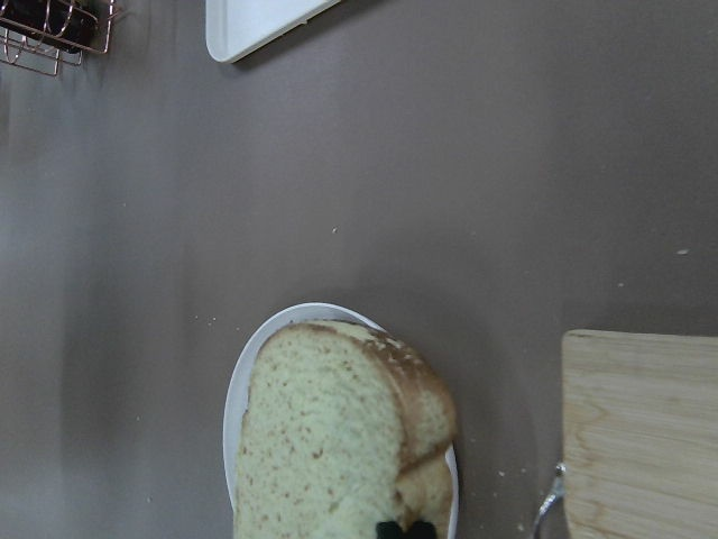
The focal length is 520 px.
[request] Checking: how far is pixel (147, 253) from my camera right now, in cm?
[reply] Approx. 54.8 centimeters
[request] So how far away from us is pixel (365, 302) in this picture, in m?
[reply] Approx. 0.345 meters
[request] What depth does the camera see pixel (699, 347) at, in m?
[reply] Approx. 0.205 meters
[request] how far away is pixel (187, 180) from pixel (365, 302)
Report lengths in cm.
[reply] Approx. 25.3 centimeters
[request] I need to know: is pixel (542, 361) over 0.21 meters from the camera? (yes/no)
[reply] Yes
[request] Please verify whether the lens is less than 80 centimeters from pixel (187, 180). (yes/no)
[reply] Yes
